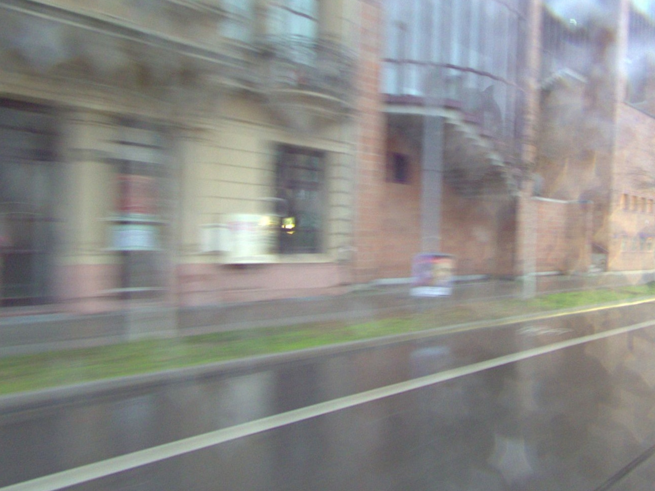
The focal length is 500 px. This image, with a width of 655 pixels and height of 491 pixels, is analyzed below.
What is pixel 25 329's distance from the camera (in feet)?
24.9

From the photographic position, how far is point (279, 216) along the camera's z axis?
11968 millimetres

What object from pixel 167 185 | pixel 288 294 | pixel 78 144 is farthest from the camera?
pixel 288 294

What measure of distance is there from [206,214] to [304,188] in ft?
9.63

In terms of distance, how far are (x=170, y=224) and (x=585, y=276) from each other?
18114 mm

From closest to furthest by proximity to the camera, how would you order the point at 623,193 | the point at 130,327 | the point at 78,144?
the point at 130,327 → the point at 78,144 → the point at 623,193

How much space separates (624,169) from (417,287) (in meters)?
19.0

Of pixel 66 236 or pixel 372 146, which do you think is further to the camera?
pixel 372 146

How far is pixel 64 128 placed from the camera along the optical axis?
8992 millimetres

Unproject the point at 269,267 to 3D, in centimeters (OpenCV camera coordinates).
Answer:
(-130, 49, 1127)

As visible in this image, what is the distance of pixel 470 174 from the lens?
1654 cm

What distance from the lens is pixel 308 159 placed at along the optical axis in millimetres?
13329

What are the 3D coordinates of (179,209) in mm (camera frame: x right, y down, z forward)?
(-2949, -681, 9981)

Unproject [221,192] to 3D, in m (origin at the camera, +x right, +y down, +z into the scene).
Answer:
(-2.20, -1.06, 10.48)

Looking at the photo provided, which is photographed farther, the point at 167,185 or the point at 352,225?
the point at 352,225

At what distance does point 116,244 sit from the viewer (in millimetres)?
9680

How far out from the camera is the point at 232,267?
34.9 ft

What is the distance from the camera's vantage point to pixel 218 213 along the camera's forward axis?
10.5 meters

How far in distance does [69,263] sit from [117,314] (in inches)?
50.4

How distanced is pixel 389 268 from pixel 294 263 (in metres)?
4.66

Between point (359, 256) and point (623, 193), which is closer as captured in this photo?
point (359, 256)

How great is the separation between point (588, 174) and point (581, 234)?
3935mm

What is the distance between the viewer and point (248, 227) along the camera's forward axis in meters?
10.6
